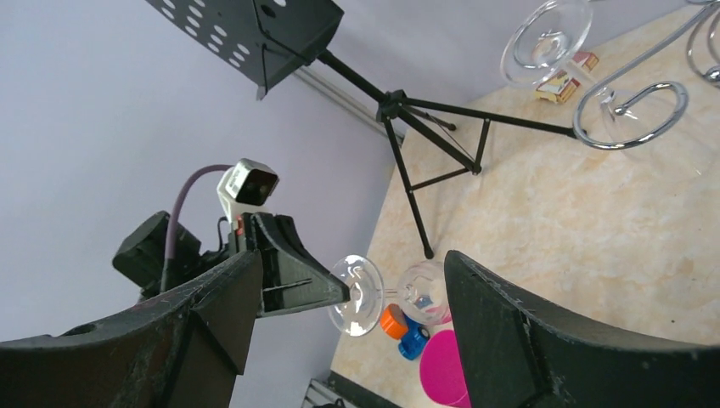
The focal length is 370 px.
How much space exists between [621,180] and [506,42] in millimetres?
368

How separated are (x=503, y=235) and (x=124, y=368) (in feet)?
2.151

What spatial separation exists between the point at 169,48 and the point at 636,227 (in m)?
0.956

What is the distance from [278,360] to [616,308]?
71.8 cm

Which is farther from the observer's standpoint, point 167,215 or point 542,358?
point 167,215

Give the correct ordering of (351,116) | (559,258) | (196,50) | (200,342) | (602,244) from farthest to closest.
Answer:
(351,116) > (196,50) > (559,258) > (602,244) > (200,342)

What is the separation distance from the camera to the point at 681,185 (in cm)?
45.7

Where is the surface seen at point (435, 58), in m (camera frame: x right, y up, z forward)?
(0.171, 0.335, 0.828)

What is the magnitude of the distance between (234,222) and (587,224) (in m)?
0.488

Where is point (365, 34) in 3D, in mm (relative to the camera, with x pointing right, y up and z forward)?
(12, 392, 834)

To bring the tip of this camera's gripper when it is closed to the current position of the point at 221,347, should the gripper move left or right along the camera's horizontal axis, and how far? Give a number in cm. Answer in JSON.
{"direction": "left", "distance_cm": 3.6}

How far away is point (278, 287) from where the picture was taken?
1.102ft

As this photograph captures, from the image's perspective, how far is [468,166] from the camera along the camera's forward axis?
2.428 feet

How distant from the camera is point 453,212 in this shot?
78.2cm

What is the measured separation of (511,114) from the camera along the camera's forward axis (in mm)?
772

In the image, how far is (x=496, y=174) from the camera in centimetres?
72.9

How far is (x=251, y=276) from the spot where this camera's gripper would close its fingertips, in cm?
3.9

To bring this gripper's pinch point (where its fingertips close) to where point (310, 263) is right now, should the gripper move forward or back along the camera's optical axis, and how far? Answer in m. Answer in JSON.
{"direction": "forward", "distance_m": 0.190}

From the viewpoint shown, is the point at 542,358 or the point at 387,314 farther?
the point at 387,314

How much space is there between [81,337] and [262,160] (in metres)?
0.889

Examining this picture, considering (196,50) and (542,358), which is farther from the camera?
(196,50)

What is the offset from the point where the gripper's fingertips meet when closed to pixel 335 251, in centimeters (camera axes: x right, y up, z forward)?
(-6.3, -10.1, 85.5)

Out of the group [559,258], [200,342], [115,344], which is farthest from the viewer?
[559,258]

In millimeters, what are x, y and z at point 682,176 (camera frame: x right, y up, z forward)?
(410, 38, 461)

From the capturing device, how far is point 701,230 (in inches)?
16.57

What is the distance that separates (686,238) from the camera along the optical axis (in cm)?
42.9

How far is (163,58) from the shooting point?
0.822 m
